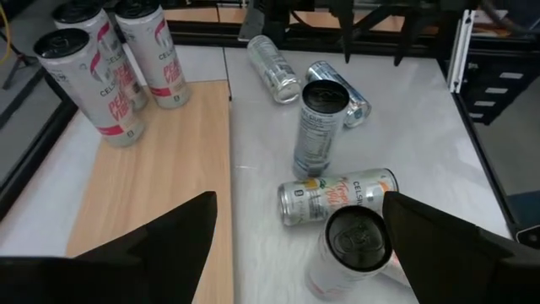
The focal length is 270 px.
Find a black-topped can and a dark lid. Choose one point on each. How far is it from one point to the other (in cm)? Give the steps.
Black-topped can: pixel (351, 254), depth ≈ 21.0 cm
Dark lid: pixel (357, 235), depth ≈ 21.8 cm
Offset in the image plane ≈ 1.4 cm
Depth offset = 21.8 − 21.0 = 0.8 cm
Total distance = √(offset in the image plane² + depth offset²) = √(1.4² + 0.8²) = 1.6 cm
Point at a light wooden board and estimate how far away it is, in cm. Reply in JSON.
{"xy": [150, 174], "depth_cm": 37.6}
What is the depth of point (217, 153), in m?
0.398
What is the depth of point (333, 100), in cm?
30.5
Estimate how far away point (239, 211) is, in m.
0.394
